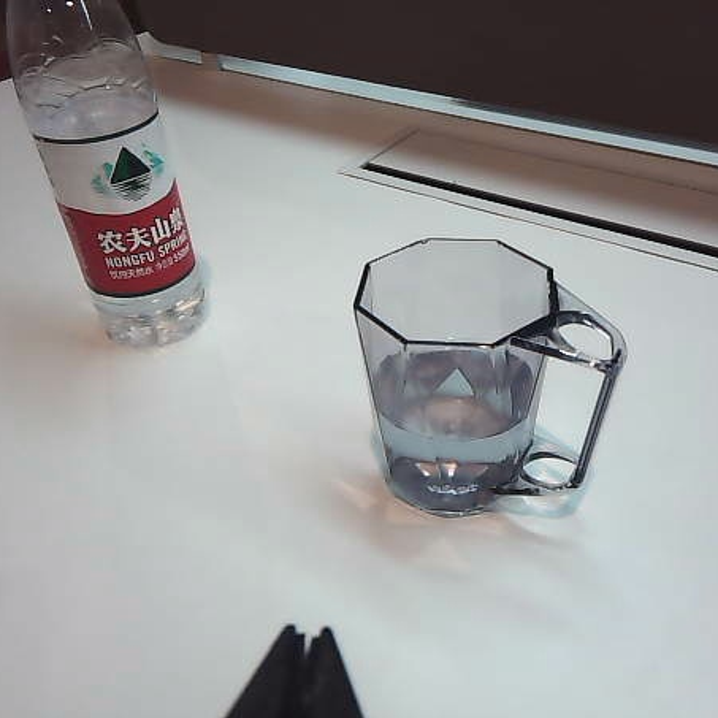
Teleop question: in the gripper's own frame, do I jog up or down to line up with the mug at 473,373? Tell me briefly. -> It's down.
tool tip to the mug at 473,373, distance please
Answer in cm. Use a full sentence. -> The gap between the jaw tips and the mug at 473,373 is about 18.0 cm.
